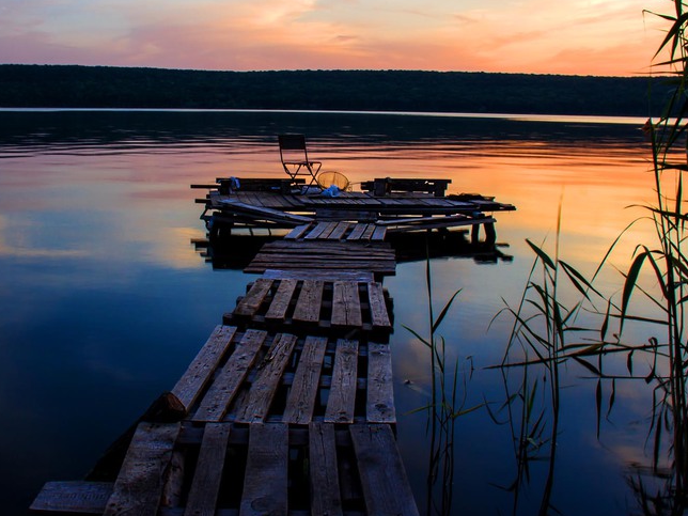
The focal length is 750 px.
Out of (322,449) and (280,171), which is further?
(280,171)

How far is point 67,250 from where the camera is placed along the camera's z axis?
36.3 feet

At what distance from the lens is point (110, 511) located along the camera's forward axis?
3.19m

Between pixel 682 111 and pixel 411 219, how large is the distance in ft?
28.9

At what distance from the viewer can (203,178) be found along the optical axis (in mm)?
21423

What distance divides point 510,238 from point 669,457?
8.64 metres

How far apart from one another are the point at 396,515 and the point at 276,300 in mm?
3555

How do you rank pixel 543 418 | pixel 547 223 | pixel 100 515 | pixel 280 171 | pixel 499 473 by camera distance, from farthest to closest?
pixel 280 171, pixel 547 223, pixel 543 418, pixel 499 473, pixel 100 515

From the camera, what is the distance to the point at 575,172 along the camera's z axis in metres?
25.2

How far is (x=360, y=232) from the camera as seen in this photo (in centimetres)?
1083

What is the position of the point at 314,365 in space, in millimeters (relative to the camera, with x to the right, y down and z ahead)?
(-206, 742, 5187)

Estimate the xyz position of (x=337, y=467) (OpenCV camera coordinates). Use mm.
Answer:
(-37, 1010, 3660)

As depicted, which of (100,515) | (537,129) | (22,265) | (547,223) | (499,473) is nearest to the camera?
(100,515)

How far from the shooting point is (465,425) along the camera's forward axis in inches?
215

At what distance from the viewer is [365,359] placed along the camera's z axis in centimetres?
555

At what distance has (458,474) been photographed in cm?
477

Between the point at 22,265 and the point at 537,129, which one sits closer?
the point at 22,265

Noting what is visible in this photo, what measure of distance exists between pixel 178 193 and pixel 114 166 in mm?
7540

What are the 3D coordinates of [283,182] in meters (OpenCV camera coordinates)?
(-1.18, -1.47, 14.47)

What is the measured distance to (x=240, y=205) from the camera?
40.3 ft

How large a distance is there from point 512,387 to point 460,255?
19.7 feet

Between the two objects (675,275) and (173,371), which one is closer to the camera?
(173,371)

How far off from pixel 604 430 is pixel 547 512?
1.32m
